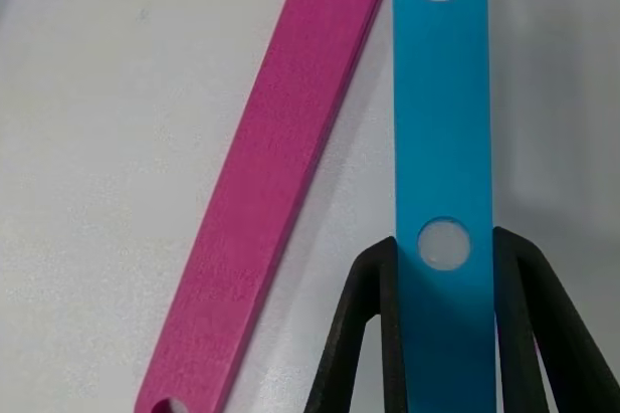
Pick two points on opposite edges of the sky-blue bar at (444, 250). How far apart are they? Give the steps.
Physical size ≈ 1.8 cm
Edge pixels: (399, 252), (492, 249)
Size in pixels = √((492 − 399)² + (252 − 249)²) = 93 px
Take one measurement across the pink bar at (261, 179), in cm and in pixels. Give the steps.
Physical size ≈ 1.9 cm
Edge pixels: (223, 165), (304, 196)
Size in pixels = √((304 − 223)² + (196 − 165)²) = 87 px
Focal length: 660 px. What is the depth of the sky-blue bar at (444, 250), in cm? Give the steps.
Distance from the camera = focal length × physical size / size in pixels = 660 × 1.8 / 93 = 12.8 cm
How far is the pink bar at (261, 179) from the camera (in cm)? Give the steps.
Distance from the camera = focal length × physical size / size in pixels = 660 × 1.9 / 87 = 14.4 cm
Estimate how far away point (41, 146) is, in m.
0.153
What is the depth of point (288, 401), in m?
0.151
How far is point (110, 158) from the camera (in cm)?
15.1
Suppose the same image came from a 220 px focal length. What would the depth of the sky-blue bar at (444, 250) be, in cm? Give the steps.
Distance from the camera = focal length × physical size / size in pixels = 220 × 1.8 / 93 = 4.3 cm
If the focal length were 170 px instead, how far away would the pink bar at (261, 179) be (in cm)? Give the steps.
Distance from the camera = focal length × physical size / size in pixels = 170 × 1.9 / 87 = 3.7 cm
